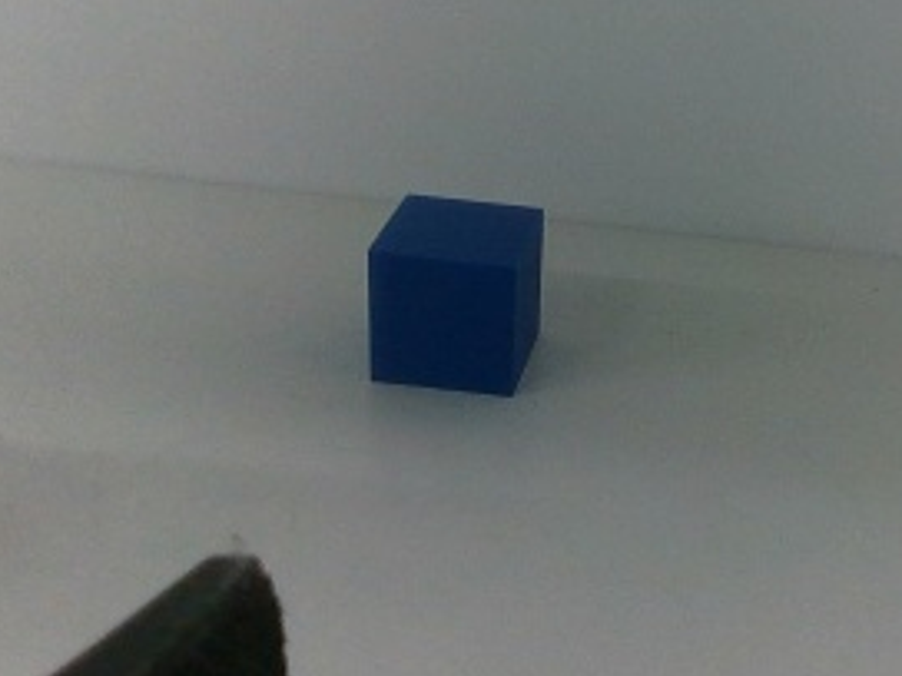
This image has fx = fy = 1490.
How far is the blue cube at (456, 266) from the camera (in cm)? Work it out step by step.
Physical span ≈ 6.8 cm
Edges: (444, 386), (463, 201)
Span in the image = √((463 − 444)² + (386 − 201)²) = 186 px
Depth = focal length × physical span ÷ span in the image = 1490 × 6.8 ÷ 186 = 54.5 cm
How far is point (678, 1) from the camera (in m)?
0.622
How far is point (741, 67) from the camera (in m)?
0.631
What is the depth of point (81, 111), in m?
0.673
